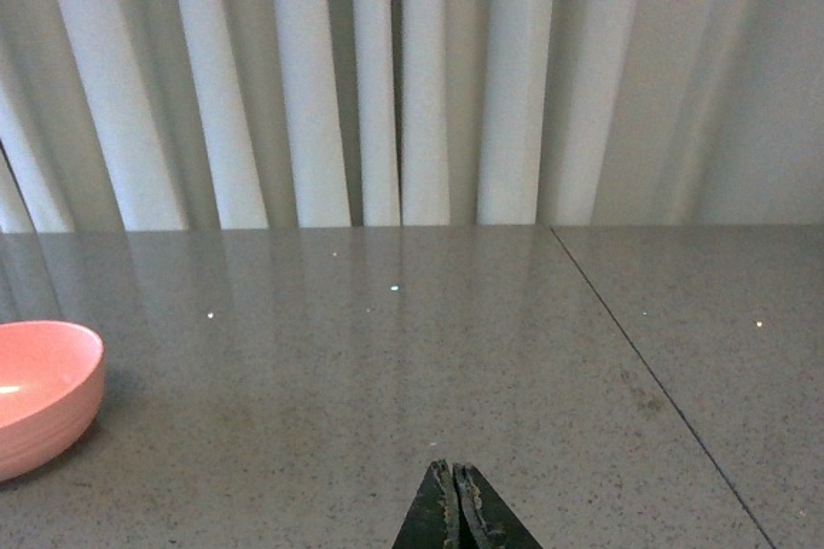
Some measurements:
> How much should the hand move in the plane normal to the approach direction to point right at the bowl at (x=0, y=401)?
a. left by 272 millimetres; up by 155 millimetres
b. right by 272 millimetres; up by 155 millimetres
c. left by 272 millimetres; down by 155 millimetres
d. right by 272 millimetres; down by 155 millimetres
c
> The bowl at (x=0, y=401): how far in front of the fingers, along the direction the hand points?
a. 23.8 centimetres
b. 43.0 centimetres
a
